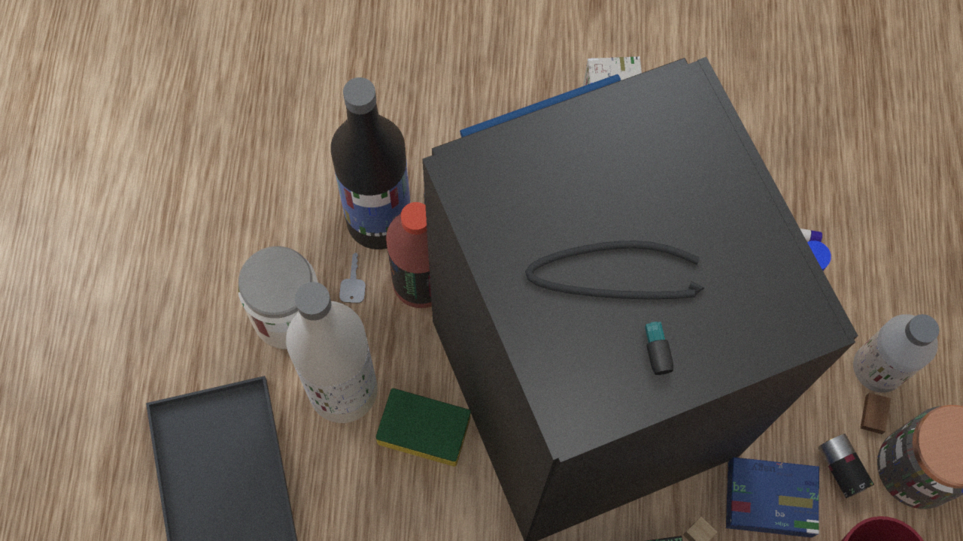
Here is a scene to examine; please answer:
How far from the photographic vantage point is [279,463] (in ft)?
4.233

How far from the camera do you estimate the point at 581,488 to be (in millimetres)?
1059

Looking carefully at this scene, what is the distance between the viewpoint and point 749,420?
3.571 feet

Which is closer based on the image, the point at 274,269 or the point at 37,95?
the point at 274,269

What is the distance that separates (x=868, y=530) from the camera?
1.217 meters

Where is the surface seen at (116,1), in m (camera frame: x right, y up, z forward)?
(-0.454, 0.336, 1.507)

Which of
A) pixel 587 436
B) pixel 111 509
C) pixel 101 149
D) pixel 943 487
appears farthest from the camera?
pixel 101 149

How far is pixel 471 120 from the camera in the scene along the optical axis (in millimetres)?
1457

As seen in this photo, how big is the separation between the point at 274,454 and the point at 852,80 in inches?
32.42

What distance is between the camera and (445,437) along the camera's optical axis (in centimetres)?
128.6

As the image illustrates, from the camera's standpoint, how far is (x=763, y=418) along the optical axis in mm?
1115

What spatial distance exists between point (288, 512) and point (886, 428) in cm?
65.5

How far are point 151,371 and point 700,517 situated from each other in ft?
2.021

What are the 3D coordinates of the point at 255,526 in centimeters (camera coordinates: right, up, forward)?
(-23.8, -27.0, 127.7)

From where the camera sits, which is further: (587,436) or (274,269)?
(274,269)

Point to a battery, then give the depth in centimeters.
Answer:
(846, 465), 128.2 centimeters

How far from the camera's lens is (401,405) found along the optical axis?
129.8 centimetres

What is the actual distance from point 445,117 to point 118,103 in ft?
1.289
